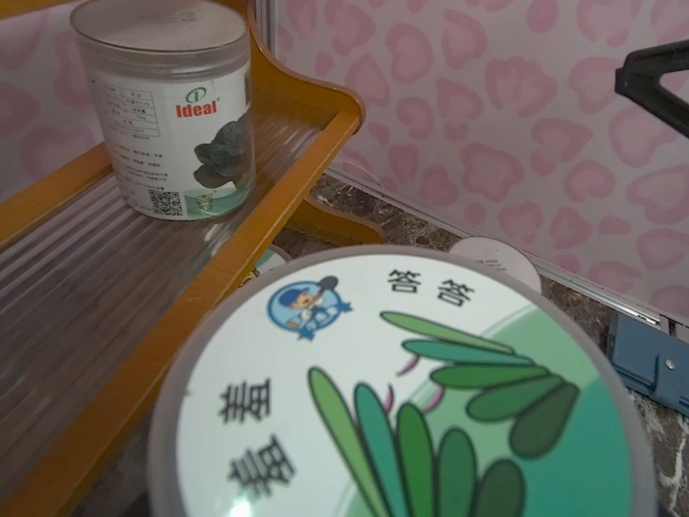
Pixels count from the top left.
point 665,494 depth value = 13.0 in.
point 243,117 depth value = 9.9 in.
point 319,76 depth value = 24.4 in.
